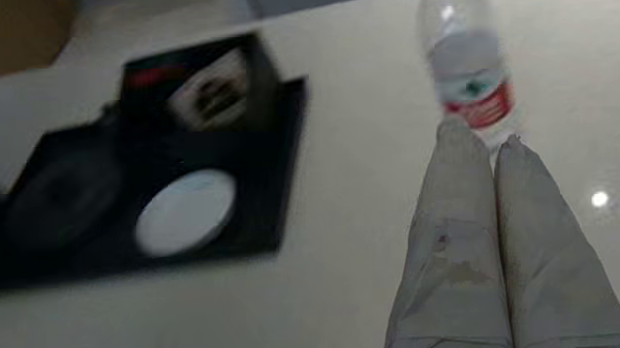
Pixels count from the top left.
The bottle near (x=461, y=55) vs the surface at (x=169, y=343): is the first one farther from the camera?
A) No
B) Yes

A) No

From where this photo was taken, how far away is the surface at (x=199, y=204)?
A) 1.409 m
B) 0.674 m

B) 0.674 m

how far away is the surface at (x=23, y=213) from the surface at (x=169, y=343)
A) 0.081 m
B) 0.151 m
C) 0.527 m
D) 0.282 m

D) 0.282 m

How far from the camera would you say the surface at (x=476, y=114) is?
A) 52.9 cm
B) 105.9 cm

A) 52.9 cm

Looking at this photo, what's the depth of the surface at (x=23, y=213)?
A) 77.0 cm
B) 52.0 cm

A) 77.0 cm

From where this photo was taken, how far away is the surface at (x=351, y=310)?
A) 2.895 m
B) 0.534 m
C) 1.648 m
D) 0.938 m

B) 0.534 m

